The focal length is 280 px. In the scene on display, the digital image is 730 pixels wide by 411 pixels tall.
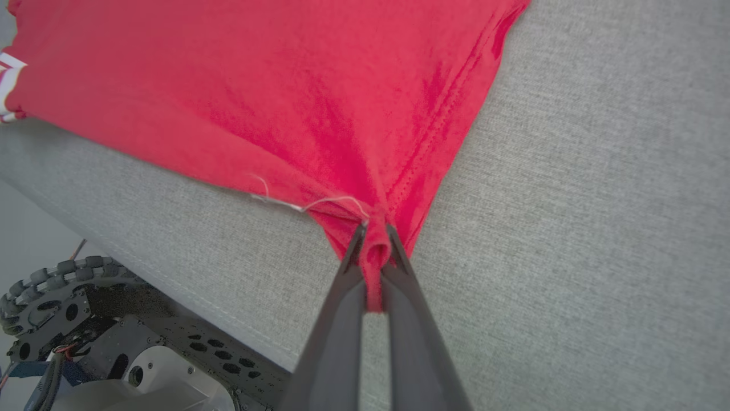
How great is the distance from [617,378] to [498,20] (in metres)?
0.172

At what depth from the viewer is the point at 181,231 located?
0.170 metres

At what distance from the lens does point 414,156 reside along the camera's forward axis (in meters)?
0.135

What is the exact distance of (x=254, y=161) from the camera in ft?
0.500

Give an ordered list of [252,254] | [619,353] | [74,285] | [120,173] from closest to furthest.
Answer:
[619,353] < [252,254] < [120,173] < [74,285]

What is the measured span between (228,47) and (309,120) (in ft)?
0.258

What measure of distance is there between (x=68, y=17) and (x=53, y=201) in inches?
6.11

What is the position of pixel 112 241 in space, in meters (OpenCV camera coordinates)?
(-0.172, 0.024, 0.186)

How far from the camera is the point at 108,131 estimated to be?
183 mm

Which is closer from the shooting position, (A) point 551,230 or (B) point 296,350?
(A) point 551,230

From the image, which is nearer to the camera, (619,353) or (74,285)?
(619,353)

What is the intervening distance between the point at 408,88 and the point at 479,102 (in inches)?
1.42

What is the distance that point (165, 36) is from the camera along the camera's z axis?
7.30 inches

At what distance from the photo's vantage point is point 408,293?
74 mm

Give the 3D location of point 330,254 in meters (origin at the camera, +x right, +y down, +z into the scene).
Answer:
(-0.017, 0.025, 0.146)

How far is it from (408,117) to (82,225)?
241 mm

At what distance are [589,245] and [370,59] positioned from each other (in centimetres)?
13.9

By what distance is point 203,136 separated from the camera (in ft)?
0.537

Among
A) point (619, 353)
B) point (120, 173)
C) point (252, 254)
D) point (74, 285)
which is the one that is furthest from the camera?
point (74, 285)

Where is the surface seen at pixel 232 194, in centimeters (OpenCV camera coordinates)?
(-7.7, -0.6, 16.4)

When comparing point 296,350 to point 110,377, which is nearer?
point 296,350

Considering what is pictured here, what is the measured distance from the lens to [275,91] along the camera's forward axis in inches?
6.32

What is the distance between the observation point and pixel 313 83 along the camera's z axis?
0.155 meters
